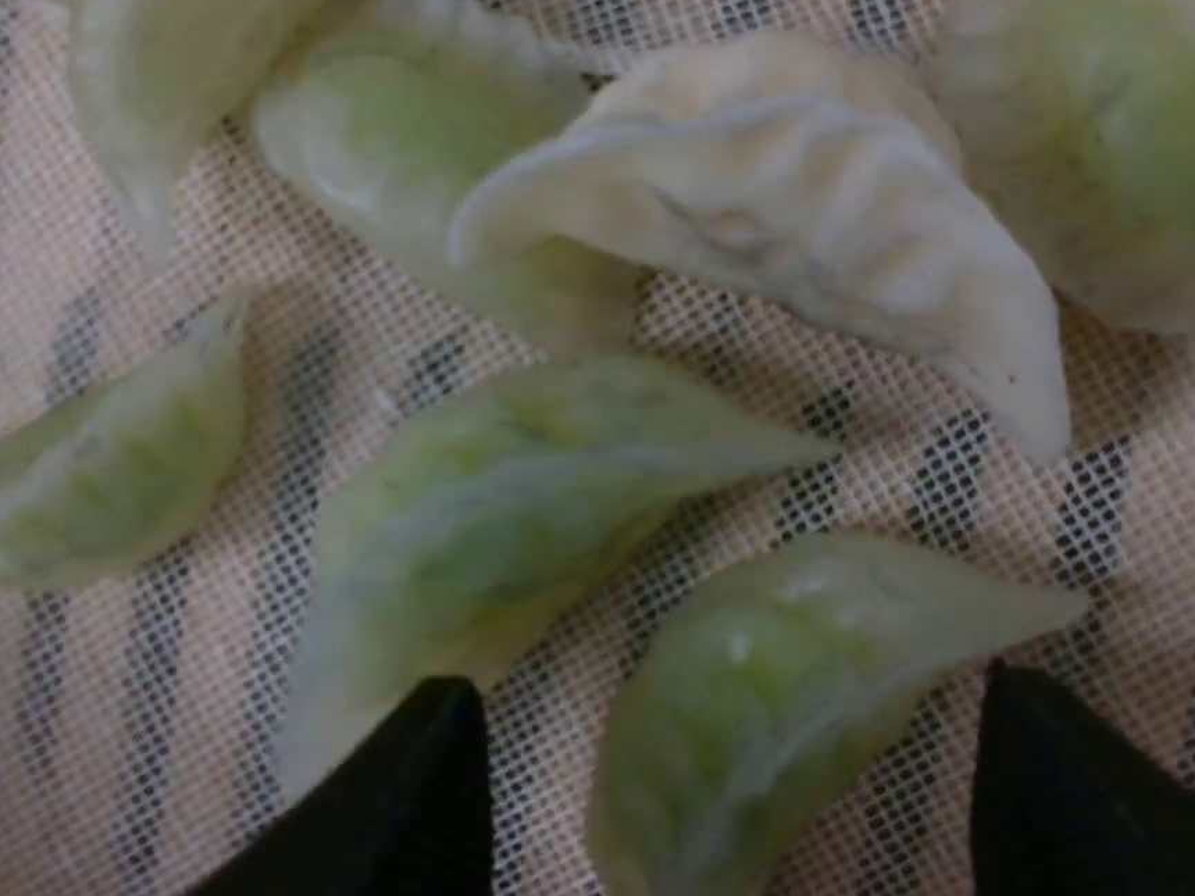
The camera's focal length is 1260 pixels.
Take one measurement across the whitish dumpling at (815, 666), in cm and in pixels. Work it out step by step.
Real span ≈ 4.4 cm
Opposite edges: (593, 863), (942, 555)
Span in pixels = √((942 − 593)² + (863 − 555)²) = 465 px
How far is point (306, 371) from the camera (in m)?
0.132
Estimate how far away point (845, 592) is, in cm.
10.9
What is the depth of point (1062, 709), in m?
0.104
